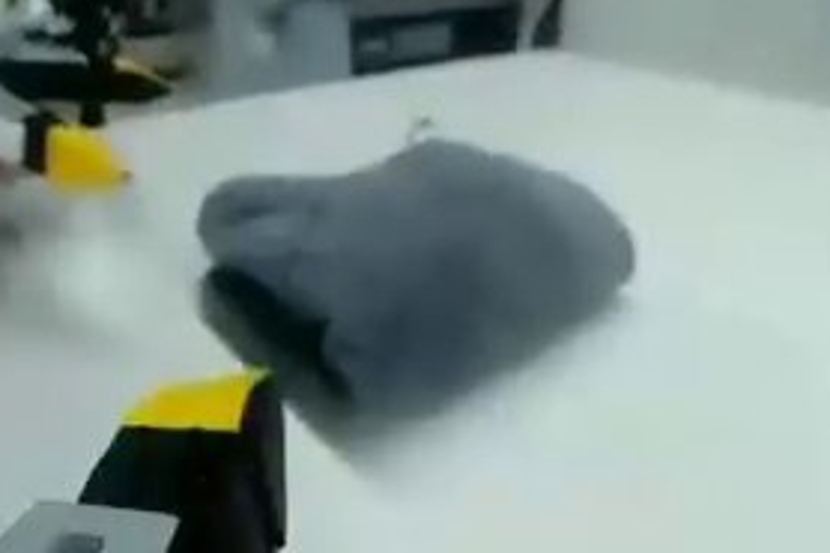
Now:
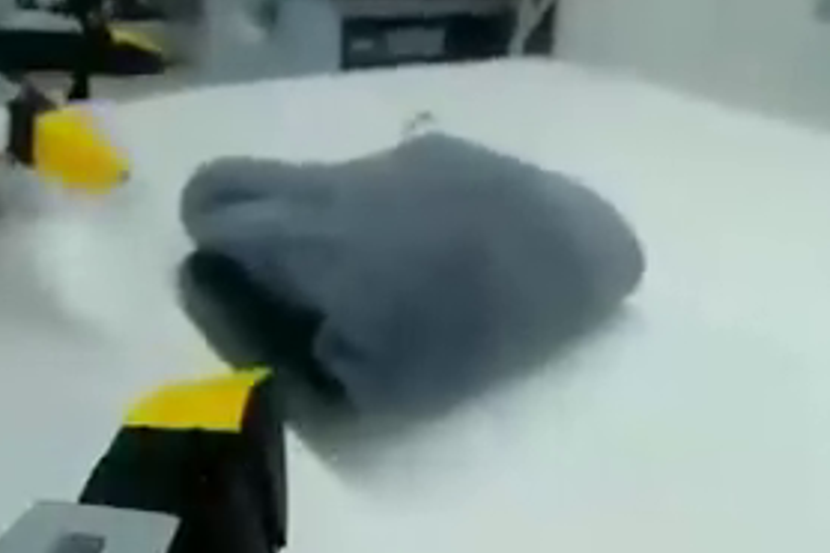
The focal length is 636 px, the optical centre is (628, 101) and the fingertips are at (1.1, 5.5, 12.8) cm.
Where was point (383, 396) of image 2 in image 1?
[381, 393]
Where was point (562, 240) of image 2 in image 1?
[556, 236]
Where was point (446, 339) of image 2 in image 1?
[432, 338]
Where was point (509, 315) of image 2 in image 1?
[504, 310]
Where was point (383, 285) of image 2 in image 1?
[384, 287]
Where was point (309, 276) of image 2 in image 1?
[315, 284]
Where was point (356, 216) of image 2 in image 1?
[357, 224]
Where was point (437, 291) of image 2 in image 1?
[435, 291]
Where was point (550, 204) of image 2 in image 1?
[544, 202]
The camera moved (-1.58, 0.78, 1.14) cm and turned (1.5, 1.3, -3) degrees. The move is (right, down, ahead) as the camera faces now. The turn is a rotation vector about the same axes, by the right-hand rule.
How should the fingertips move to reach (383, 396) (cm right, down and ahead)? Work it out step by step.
Match in image 1: (381, 393)
Lens distortion: too large to triangulate
Depth by eye ≈ 18.9 cm
Right of the camera ≈ -8.4 cm
Down from the camera ≈ 10.1 cm
Offset = (right, down, depth) - fingertips = (-8.4, 10.1, 18.9) - (1.1, 5.5, 12.8) = (-9.5, 4.6, 6.1) cm
If I closed now, would that point be between the fingertips? no
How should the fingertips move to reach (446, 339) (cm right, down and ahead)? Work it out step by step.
Match in image 1: (432, 338)
Lens distortion: too large to triangulate
Depth by eye ≈ 21.3 cm
Right of the camera ≈ -6.6 cm
Down from the camera ≈ 8.6 cm
Offset = (right, down, depth) - fingertips = (-6.6, 8.6, 21.3) - (1.1, 5.5, 12.8) = (-7.7, 3.1, 8.5) cm
If I closed now, would that point be between the fingertips? no
